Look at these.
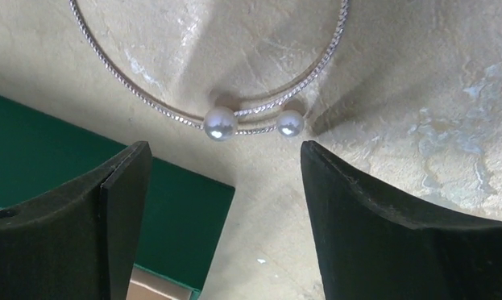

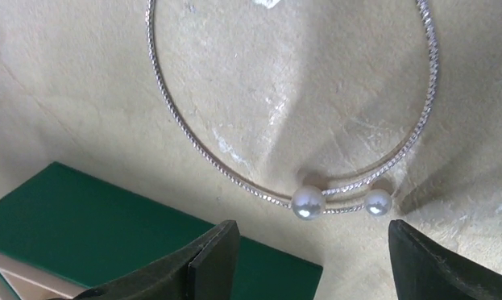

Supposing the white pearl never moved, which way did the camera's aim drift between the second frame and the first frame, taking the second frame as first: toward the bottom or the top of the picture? The bottom
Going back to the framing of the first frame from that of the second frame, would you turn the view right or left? Right
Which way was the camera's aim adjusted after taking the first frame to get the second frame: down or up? Up
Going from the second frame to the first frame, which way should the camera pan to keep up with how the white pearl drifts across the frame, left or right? Left
